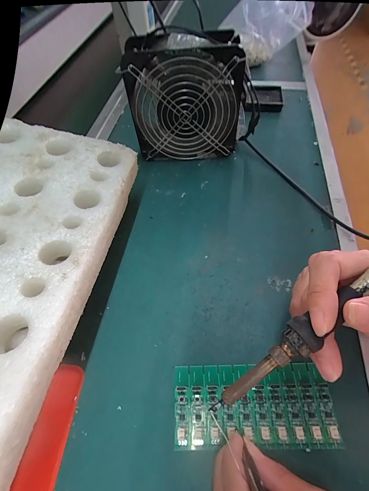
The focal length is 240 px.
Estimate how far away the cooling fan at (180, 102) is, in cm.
35.0
